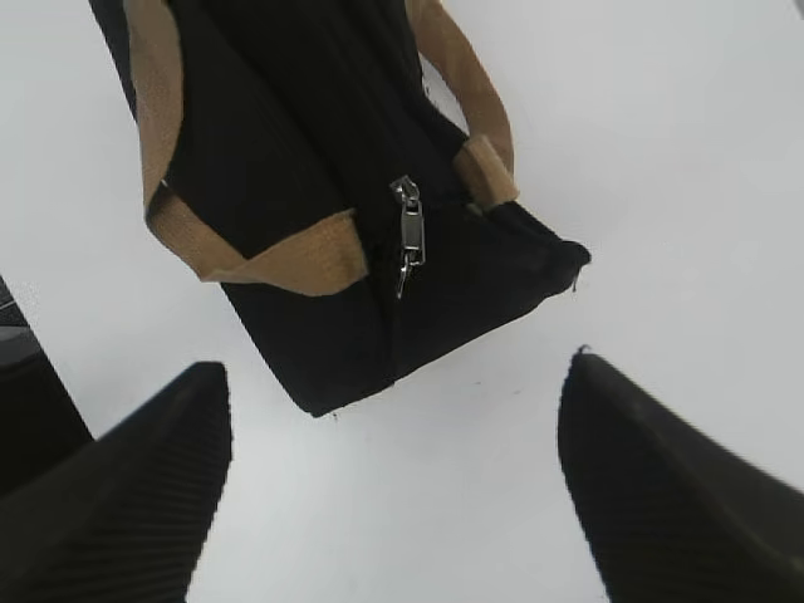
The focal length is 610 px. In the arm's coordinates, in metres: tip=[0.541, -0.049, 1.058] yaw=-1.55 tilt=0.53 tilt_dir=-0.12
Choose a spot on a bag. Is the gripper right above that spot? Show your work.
Bag: pixel (278, 151)
Spot straight below the gripper: (355, 358)
Error right in the picture ≈ -0.035 m
Error up in the picture ≈ 0.089 m
Picture right, in the arm's axes = (cos(yaw), sin(yaw)) = (cos(-1.55), sin(-1.55)) = (0.021, -1.000)
Picture up, in the arm's axes = (-sin(yaw), cos(yaw)) = (1.000, 0.021)
Move = error right × picture right + error up × picture up = -0.035 × (0.021, -1.000) + 0.089 × (1.000, 0.021) = (0.088, 0.037) m
New position = tip + move = (0.541, -0.049) + (0.088, 0.037) = (0.629, -0.012) m
Distance to move = √(0.088² + 0.037²) = 0.095 m
Lined up (within 0.02 m)? 0.095 ≥ 0.02, so no
